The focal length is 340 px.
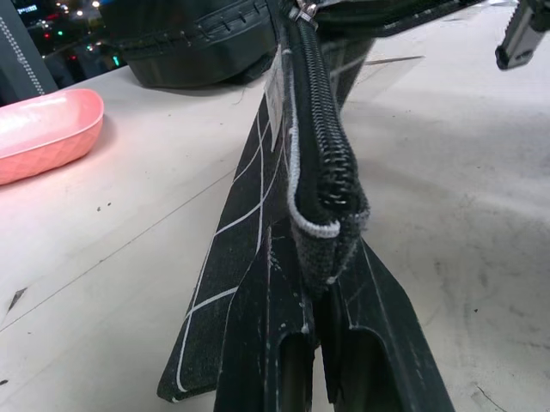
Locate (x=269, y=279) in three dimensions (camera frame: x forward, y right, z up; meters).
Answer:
(0.065, -0.001, -0.014)

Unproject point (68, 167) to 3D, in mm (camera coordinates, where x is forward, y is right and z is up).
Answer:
(310, -191, 35)

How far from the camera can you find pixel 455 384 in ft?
0.38

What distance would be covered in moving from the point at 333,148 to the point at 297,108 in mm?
18

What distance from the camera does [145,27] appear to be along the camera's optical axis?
0.38m

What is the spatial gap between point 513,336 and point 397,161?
0.13 metres

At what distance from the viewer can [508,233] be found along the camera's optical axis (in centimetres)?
16.3

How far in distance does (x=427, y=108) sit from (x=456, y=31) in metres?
0.23

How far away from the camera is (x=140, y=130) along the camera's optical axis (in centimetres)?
35.4

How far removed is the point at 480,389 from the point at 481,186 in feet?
0.39

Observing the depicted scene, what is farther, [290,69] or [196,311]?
[196,311]

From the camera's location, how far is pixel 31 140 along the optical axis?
34.7 centimetres

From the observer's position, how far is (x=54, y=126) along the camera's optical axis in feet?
1.17

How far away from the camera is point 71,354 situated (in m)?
0.15

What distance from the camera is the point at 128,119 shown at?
15.08 inches

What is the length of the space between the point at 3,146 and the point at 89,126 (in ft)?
0.39

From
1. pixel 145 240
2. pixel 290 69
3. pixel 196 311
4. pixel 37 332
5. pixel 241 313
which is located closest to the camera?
pixel 241 313

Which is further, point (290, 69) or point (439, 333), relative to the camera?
point (439, 333)

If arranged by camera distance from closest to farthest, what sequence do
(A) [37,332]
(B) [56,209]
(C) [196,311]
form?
(C) [196,311] < (A) [37,332] < (B) [56,209]

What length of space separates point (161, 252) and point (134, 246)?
22mm

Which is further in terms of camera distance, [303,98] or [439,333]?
[439,333]

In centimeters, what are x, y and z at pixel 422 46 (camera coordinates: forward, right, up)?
(40.8, 17.5, 19.1)

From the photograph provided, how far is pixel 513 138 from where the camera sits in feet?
0.73
